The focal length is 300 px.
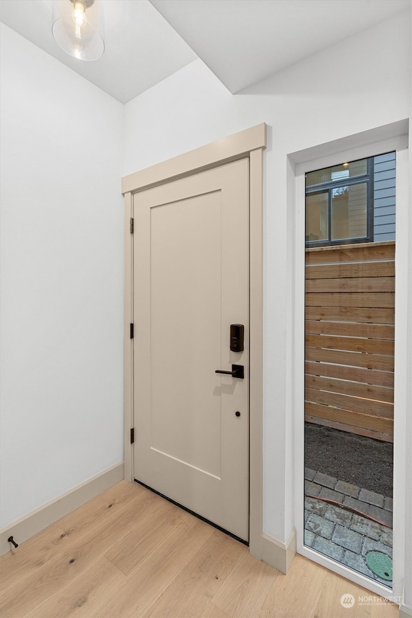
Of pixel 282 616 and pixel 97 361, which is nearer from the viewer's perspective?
pixel 282 616

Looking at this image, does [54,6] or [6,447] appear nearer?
[54,6]

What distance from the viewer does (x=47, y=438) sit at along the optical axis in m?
1.81

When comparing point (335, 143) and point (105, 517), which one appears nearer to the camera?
point (335, 143)

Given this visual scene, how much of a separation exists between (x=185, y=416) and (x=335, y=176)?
161cm

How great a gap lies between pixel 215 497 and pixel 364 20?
2.43 m

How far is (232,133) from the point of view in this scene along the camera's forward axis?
165cm

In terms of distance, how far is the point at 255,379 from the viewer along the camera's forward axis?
5.19 ft

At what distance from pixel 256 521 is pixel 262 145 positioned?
75.9 inches

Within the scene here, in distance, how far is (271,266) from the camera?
153 centimetres

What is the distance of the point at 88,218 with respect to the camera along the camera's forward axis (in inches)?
79.3

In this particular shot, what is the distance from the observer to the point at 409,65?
3.93 feet

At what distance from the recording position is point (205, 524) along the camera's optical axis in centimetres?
180

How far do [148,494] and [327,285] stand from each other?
5.95 ft

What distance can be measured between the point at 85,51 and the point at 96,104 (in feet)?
2.69

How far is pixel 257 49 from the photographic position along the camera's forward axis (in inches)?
54.4

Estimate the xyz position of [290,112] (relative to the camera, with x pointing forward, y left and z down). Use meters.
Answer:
(1.47, -0.41, -0.96)

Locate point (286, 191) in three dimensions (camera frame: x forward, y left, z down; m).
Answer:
(1.48, -0.39, -0.58)

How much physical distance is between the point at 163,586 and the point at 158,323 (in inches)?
53.9

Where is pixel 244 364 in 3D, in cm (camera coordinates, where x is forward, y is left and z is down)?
(164, -21, 30)

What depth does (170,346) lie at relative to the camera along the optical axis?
1.98 m

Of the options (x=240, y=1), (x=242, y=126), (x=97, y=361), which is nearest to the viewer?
(x=240, y=1)

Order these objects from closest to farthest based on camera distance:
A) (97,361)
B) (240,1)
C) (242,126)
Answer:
(240,1) < (242,126) < (97,361)
